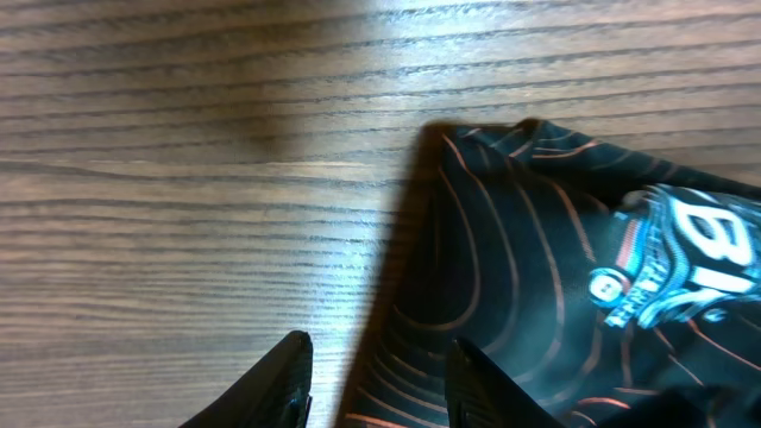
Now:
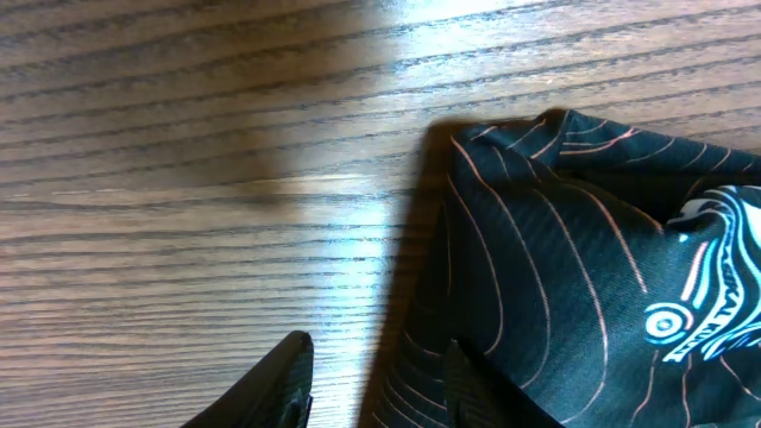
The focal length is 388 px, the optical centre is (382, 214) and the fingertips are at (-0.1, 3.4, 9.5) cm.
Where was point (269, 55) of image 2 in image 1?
[293, 54]
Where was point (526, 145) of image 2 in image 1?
[505, 146]
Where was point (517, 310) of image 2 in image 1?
[491, 277]
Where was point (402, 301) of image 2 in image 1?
[391, 283]
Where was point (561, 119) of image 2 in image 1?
[535, 127]
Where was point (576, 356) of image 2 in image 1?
[534, 315]
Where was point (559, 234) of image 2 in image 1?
[528, 217]
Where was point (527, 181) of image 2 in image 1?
[505, 177]
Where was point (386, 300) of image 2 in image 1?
[376, 281]
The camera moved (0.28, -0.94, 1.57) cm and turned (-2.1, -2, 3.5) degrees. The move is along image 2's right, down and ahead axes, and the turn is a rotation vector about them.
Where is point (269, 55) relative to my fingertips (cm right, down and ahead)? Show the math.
In image 1: (293, 54)
Lens distortion: small
With the camera's turn undone = (293, 54) rotated by (2.1, 2, -3.5) degrees = (296, 44)
Parallax in x = 296 - 269 = 27 px
Pixels from centre = 296 - 382 = -86 px
Depth = (focal length * move right - pixels from centre * move ahead) / parallax = (388 * 0.28 - (-86) * 1.57) / 27 = (108.64 - (-135.02)) / 27 = 243.66 / 27 = 9.0 cm
Right of the camera = (x - centre x) * depth / focal length = (269 - 382) * 9.0 / 388 = -2.6 cm
Down from the camera = (y - centre y) * depth / focal length = (55 - 214) * 9.0 / 388 = -3.7 cm
Offset = (right, down, depth) - fingertips = (-2.6, -3.7, 9.0) - (-0.1, 3.4, 9.5) = (-2.5, -7.1, -0.5) cm
Between the fingers? no
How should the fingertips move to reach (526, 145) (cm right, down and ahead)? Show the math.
In image 1: (505, 146)
Lens distortion: small
With the camera's turn undone = (505, 146) rotated by (2.1, 2, -3.5) degrees = (516, 122)
Parallax in y = 122 - 145 = -23 px
Pixels from centre = 122 - 214 = -92 px
Depth = (focal length * move down - pixels from centre * move ahead) / parallax = (388 * (-0.94) - (-92) * 1.57) / (-23) = (-364.72 - (-144.44)) / (-23) = -220.28 / (-23) = 9.6 cm
Right of the camera = (x - centre x) * depth / focal length = (526 - 382) * 9.6 / 388 = 3.6 cm
Down from the camera = (y - centre y) * depth / focal length = (145 - 214) * 9.6 / 388 = -1.7 cm
Offset = (right, down, depth) - fingertips = (3.6, -1.7, 9.6) - (-0.1, 3.4, 9.5) = (3.7, -5.1, 0.1) cm
Between the fingers? no
